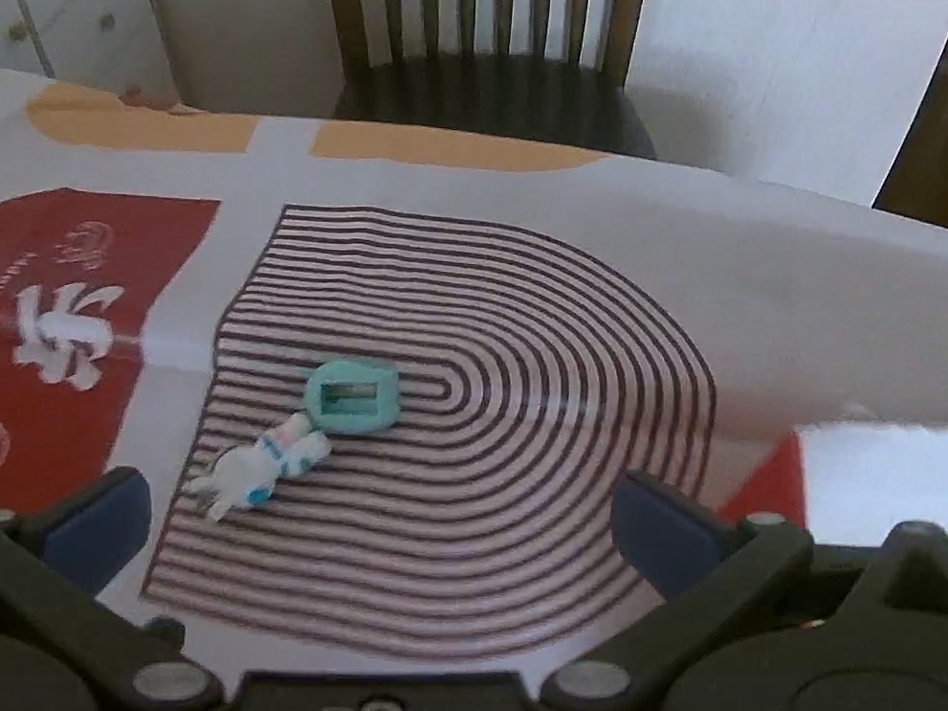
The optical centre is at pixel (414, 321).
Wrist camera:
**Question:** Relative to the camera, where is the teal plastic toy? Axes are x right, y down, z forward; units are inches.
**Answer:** -0.6, 1.4, 11.2

